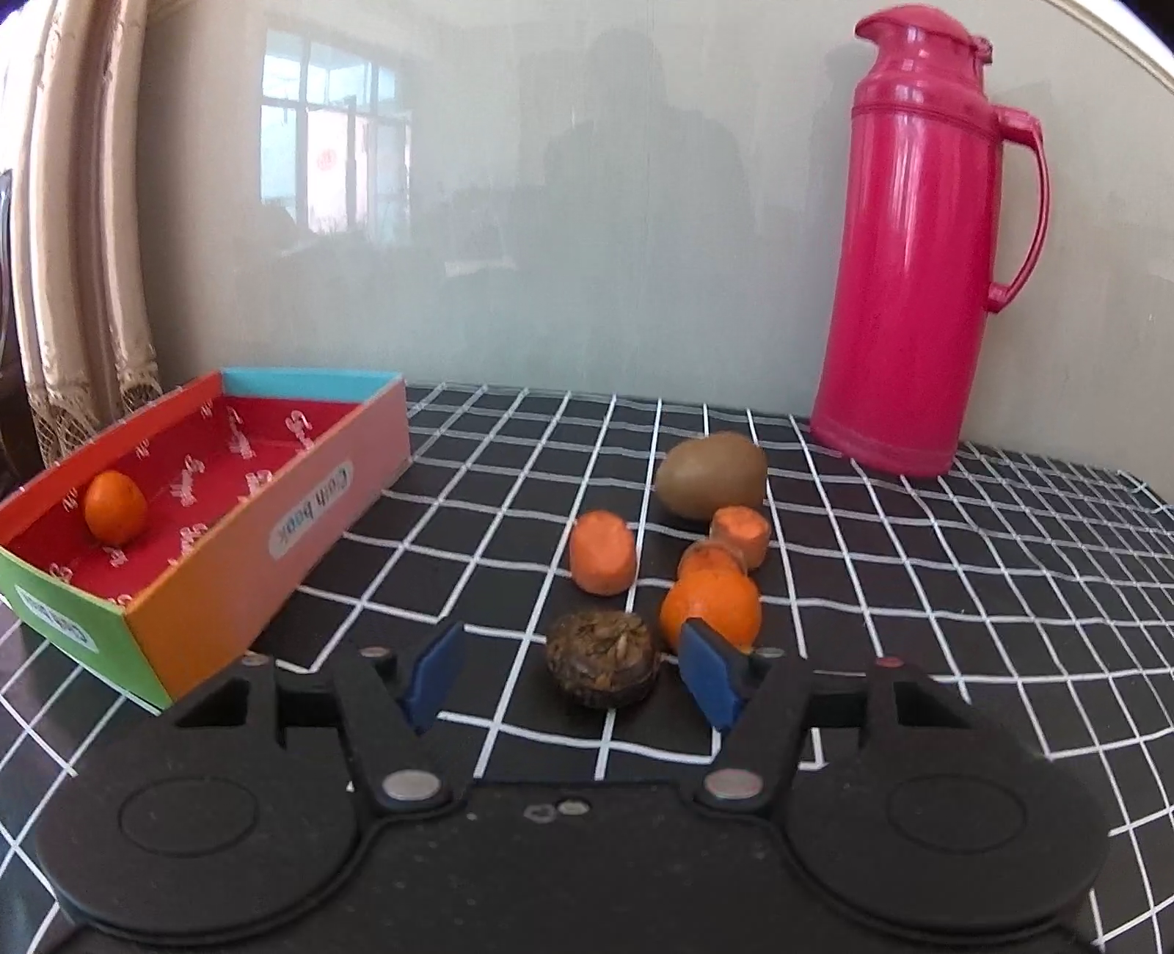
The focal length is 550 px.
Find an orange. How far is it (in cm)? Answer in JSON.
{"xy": [723, 597], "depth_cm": 19.8}
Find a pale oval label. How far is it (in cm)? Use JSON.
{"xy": [295, 525], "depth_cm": 22.8}
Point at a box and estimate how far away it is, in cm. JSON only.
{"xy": [254, 468], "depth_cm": 33.3}
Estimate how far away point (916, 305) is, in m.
0.320
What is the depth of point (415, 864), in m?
0.043
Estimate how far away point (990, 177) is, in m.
0.255
